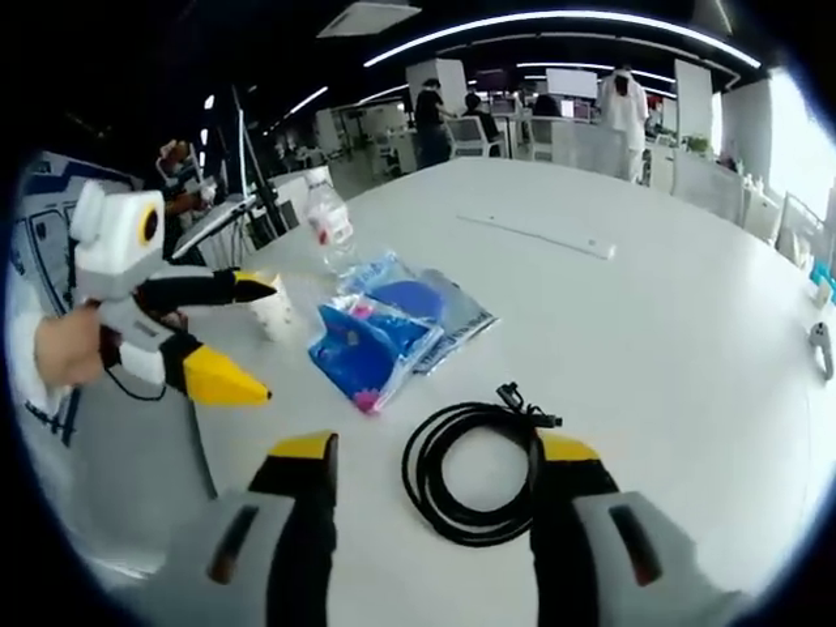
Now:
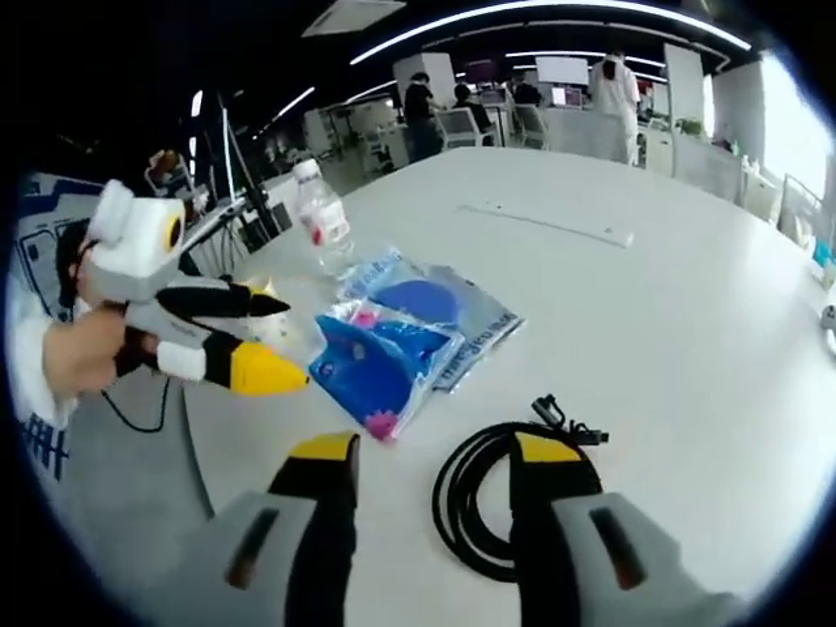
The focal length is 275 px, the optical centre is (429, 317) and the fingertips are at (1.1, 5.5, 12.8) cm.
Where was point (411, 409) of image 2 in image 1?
[392, 388]
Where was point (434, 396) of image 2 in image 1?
[413, 378]
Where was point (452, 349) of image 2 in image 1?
[431, 339]
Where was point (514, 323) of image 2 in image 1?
[488, 320]
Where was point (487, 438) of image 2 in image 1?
[455, 415]
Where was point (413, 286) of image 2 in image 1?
[404, 286]
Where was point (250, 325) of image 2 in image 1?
[256, 312]
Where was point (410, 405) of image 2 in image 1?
[392, 383]
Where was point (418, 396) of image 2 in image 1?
[399, 376]
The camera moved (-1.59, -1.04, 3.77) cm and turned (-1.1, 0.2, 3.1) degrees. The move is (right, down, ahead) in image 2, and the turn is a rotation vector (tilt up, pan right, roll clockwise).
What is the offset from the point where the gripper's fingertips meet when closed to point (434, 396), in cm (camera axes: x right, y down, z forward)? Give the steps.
In image 1: (413, 378)
Lens distortion: small
Without the rotation = (413, 378) rotated by (1.1, -0.2, -3.1) degrees = (415, 373)
Disparity in y = 373 − 396 = -23 px
Pixels from centre = 373 − 317 = 56 px
Depth = (focal length × move down − pixels from centre × move ahead) ÷ disparity = (275 × (-1.04) − 56 × 3.77) ÷ (-23) = (-286 − 211.12) ÷ (-23) = -497.12 ÷ (-23) = 21.6 cm
Right of the camera ≈ 0.4 cm
Down from the camera ≈ 6.4 cm
From the fingertips = (right, down, depth) − fingertips = (0.4, 6.4, 21.6) − (1.1, 5.5, 12.8) = (-0.7, 0.9, 8.8) cm
Between the fingers? no
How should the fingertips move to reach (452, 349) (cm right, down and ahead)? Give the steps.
In image 1: (431, 339)
Lens distortion: small
Without the rotation = (431, 339) rotated by (1.1, -0.2, -3.1) degrees = (431, 334)
Disparity in x = 431 − 452 = -21 px
Pixels from centre = 431 − 429 = 2 px
Depth = (focal length × move right − pixels from centre × move ahead) ÷ disparity = (275 × (-1.59) − 2 × 3.77) ÷ (-21) = (-437.25 − 7.54) ÷ (-21) = -444.79 ÷ (-21) = 21.2 cm
Right of the camera = (x − centre x) × depth ÷ focal length = (452 − 429) × 21.2 ÷ 275 = 1.8 cm
Down from the camera = (y − centre y) × depth ÷ focal length = (349 − 317) × 21.2 ÷ 275 = 2.5 cm
From the fingertips = (right, down, depth) − fingertips = (1.8, 2.5, 21.2) − (1.1, 5.5, 12.8) = (0.7, -3.0, 8.4) cm
Between the fingers? no
